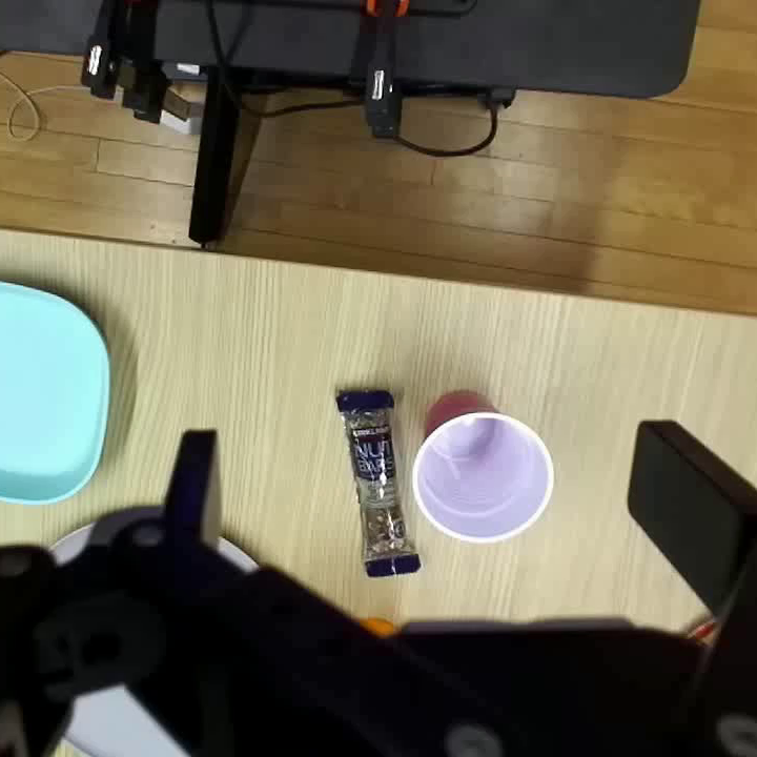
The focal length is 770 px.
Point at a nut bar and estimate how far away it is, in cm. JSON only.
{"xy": [379, 486], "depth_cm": 63.5}
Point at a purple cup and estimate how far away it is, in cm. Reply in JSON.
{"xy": [485, 477], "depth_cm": 59.2}
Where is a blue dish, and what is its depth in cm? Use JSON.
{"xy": [3, 390], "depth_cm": 66.3}
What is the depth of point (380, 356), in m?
0.63
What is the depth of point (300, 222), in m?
1.39
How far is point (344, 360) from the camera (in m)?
0.63
